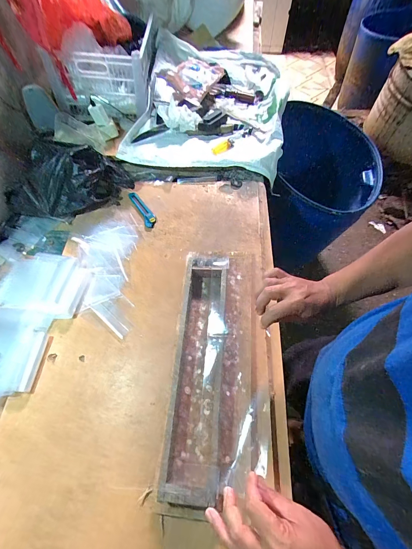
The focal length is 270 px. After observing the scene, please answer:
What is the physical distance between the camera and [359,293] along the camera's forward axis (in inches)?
17.96

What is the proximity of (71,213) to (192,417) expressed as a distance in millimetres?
603

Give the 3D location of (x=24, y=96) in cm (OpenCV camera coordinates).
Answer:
(-47.9, -46.9, 72.1)

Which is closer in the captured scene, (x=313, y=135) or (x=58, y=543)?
(x=58, y=543)

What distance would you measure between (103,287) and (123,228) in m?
0.176

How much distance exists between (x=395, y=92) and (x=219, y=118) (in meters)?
1.141

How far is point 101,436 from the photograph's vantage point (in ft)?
1.619

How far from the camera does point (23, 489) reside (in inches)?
18.09

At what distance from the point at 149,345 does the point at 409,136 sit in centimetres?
176.3

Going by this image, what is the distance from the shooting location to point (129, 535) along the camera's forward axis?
424 mm

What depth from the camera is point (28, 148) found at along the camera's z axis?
0.775 metres

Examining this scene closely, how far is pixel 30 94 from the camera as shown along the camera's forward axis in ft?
2.351

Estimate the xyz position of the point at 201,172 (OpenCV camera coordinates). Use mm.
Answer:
(-12, -302, 811)

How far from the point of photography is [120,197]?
0.781m

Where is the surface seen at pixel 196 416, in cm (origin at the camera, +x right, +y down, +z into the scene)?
(-1.8, 25.3, 48.6)

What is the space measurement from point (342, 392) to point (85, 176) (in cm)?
71.8

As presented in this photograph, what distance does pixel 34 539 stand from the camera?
0.426 metres

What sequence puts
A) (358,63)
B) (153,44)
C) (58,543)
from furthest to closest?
(358,63)
(153,44)
(58,543)

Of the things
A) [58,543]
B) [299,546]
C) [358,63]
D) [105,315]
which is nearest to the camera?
[299,546]

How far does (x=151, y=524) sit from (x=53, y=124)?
942mm

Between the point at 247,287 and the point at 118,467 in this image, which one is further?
the point at 247,287

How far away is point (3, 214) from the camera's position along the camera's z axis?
28.25 inches

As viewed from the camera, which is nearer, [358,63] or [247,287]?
[247,287]
